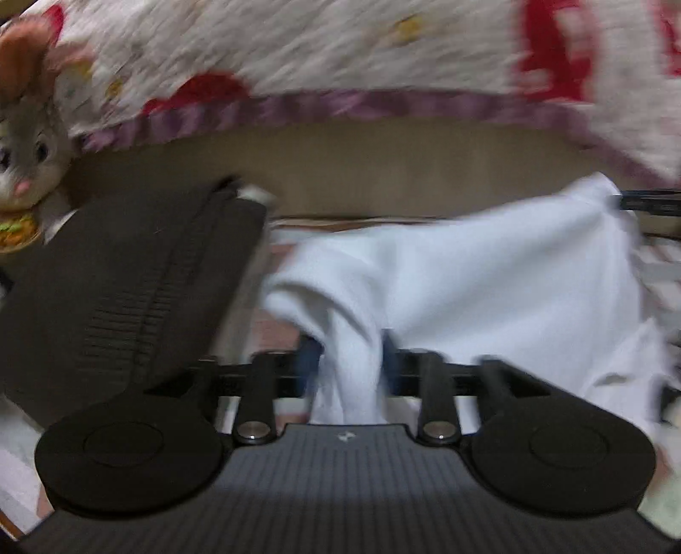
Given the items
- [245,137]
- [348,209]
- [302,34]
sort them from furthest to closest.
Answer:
[348,209], [245,137], [302,34]

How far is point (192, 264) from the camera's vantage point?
0.263m

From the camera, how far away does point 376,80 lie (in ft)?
1.201

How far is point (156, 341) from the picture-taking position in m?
0.202

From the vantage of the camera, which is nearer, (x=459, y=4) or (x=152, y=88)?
(x=459, y=4)

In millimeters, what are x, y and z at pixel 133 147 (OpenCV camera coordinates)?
(-347, -196, 414)

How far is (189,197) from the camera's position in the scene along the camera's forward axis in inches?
12.27

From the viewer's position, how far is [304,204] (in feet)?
1.660

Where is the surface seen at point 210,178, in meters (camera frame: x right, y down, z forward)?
(-0.215, -0.142, 0.469)

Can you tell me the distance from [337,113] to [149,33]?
321mm

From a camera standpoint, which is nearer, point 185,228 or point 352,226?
point 185,228

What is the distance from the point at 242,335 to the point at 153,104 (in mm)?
366

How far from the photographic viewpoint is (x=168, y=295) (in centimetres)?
23.1

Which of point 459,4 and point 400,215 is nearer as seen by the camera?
point 459,4

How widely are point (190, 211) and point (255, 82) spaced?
207 mm

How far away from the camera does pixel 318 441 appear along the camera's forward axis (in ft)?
0.190

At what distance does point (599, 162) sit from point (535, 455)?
0.623 m

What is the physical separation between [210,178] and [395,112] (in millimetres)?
301

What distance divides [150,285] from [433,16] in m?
0.451

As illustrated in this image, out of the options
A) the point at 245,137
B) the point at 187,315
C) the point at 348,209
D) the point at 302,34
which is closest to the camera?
the point at 187,315

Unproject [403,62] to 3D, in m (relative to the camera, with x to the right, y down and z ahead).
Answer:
(0.079, -0.270, 0.354)

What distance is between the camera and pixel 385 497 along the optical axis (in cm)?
4.2

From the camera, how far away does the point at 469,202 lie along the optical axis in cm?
50.0
